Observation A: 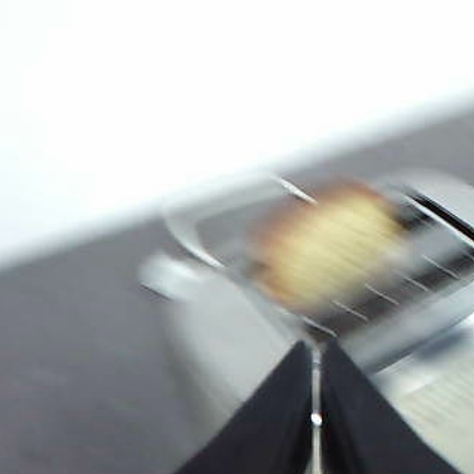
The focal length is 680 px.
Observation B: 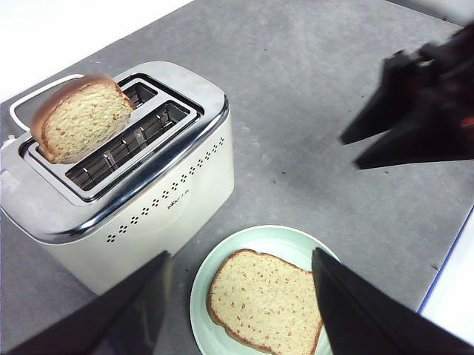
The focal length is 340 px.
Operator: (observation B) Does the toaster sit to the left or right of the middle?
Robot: Left.
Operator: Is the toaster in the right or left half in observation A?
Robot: Right.
